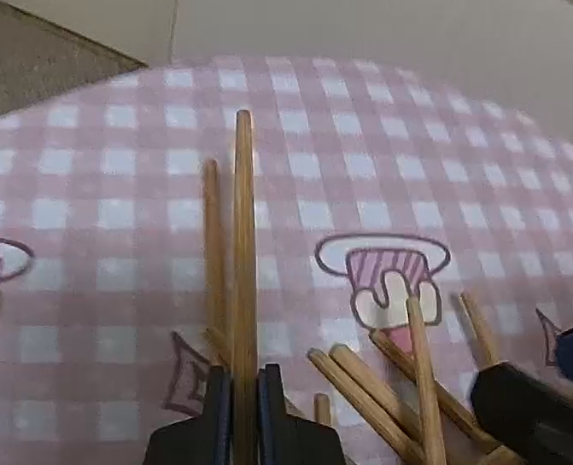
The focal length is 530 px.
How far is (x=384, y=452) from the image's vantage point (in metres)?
0.151

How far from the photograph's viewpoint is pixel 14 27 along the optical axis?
1.220m

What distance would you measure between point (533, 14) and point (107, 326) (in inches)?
13.79

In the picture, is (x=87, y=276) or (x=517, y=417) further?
(x=87, y=276)

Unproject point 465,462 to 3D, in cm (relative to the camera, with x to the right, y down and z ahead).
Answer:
(6.0, 7.4, 15.5)

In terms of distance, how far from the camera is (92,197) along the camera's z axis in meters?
0.176

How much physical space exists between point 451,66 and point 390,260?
0.261 meters

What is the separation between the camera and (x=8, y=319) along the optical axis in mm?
144

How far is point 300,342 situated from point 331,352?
0.42 inches

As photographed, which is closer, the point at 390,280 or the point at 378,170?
the point at 390,280

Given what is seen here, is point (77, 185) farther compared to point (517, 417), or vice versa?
point (77, 185)

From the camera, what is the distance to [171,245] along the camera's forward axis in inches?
6.82

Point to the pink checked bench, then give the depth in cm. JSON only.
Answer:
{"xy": [36, 168], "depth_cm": 17.6}

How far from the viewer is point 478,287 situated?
0.642 ft

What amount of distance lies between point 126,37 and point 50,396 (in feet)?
3.980

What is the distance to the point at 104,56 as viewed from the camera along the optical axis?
1.226 meters

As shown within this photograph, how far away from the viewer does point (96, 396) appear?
0.457 feet

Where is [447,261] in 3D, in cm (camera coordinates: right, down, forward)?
(6.2, 1.1, 19.8)
